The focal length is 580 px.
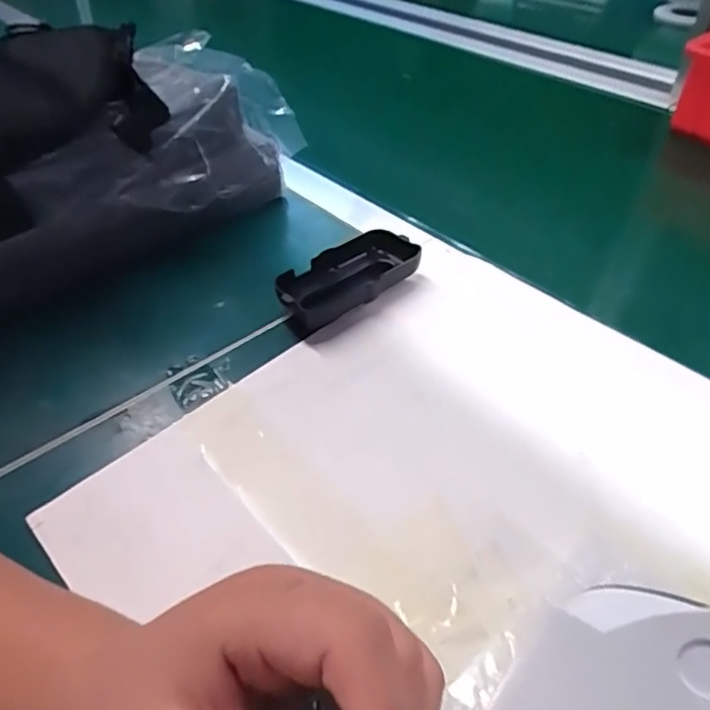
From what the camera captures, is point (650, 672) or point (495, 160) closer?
point (650, 672)

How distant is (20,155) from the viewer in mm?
368

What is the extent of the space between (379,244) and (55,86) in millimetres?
250

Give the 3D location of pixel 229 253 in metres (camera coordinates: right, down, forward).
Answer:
(-0.107, -0.087, 0.494)

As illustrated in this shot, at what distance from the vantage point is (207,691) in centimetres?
13.8

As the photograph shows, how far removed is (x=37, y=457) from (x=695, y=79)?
0.652m

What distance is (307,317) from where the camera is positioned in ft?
1.304

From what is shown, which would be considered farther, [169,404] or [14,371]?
[14,371]

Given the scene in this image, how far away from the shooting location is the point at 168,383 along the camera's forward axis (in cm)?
37.4

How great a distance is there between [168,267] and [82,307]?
0.073 m

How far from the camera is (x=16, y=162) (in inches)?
14.54

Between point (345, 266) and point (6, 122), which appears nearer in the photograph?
point (6, 122)

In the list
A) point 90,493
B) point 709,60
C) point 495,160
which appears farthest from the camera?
point 495,160

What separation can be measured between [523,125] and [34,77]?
66.8 cm

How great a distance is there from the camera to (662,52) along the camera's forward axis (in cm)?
98.4

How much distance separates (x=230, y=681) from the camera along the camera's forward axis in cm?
13.9

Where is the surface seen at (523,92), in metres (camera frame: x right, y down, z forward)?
(0.233, -0.363, 0.809)

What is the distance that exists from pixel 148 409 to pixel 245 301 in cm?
17.2

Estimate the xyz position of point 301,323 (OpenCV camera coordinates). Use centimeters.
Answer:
(-3.6, -2.2, 40.0)

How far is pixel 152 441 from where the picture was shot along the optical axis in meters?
0.337

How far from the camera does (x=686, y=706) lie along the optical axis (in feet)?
0.403

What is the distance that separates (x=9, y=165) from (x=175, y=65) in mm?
199

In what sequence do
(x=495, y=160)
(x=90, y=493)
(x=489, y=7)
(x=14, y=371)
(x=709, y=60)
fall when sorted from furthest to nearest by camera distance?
(x=489, y=7), (x=495, y=160), (x=709, y=60), (x=14, y=371), (x=90, y=493)
